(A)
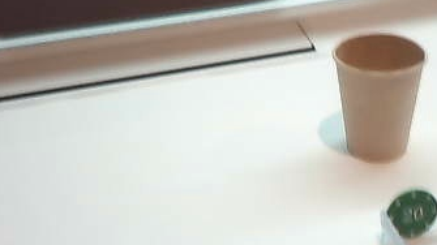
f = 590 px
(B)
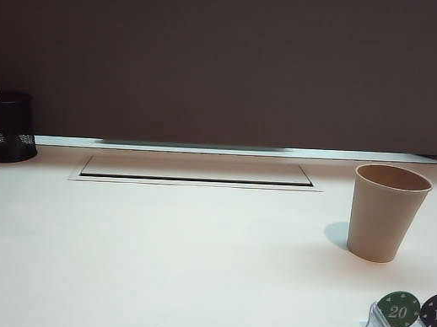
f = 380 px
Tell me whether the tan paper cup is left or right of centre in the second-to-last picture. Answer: right
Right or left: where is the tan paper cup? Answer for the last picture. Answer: right
